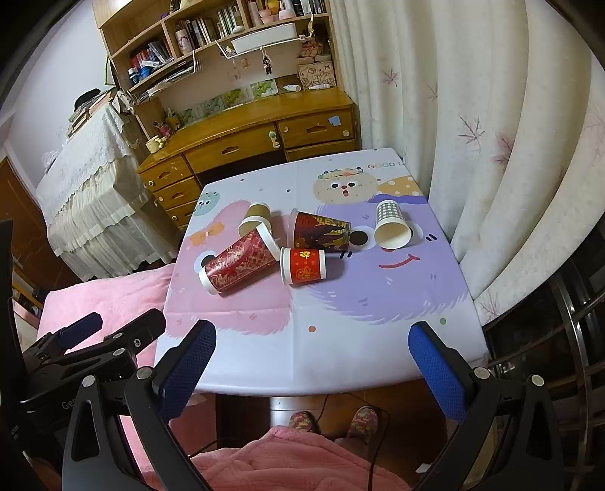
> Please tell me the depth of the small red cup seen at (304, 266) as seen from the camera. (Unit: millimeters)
450 millimeters
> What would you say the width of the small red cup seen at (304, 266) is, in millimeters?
88 millimeters
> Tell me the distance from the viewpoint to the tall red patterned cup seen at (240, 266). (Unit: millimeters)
466 millimeters
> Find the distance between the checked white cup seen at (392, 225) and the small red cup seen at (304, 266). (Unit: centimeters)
21.9 centimeters
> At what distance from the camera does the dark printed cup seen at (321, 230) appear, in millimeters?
490 millimeters
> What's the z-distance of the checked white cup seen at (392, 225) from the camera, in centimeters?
49.8 centimeters
